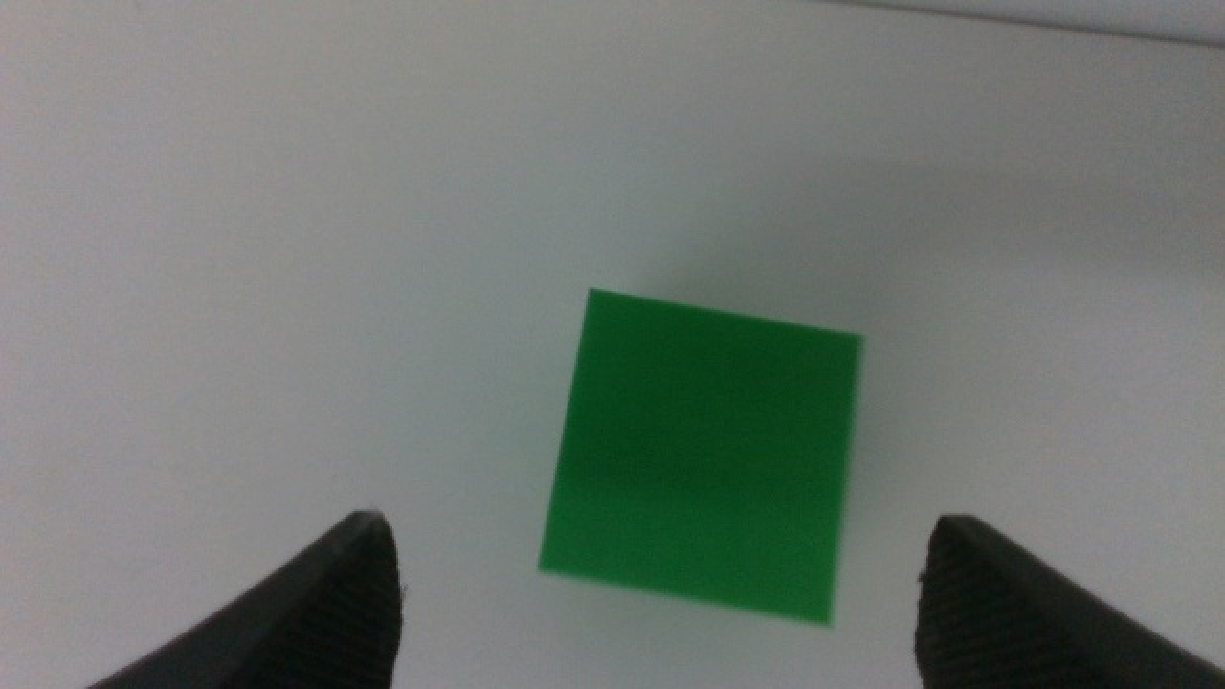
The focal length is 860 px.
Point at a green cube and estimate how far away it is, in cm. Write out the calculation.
Position in the image: (695, 508)
Edge pixels: (566, 428), (844, 480)
Apparent size = √((844 - 566)² + (480 - 428)²) = 283 px
True size ≈ 4.7 cm
Distance from the camera = focal length × true size / apparent size = 860 × 4.7 / 283 = 14.3 cm
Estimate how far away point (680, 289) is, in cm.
20.0
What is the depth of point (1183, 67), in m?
0.208
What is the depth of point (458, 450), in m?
0.196
